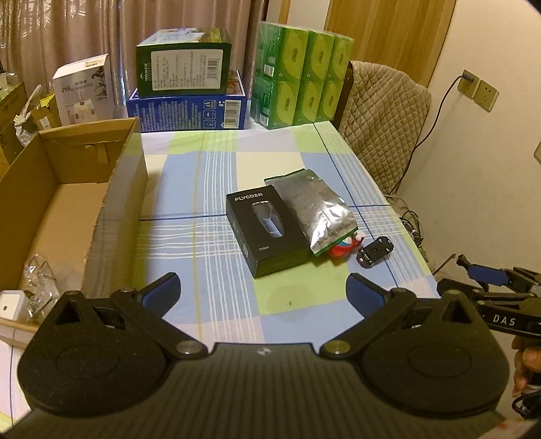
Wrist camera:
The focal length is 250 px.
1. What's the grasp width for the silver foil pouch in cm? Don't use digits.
Seven centimetres.
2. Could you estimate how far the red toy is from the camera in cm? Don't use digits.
Thirty-five centimetres.
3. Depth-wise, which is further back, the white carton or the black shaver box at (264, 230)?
The white carton.
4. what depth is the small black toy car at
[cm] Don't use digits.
Thirty-seven centimetres.
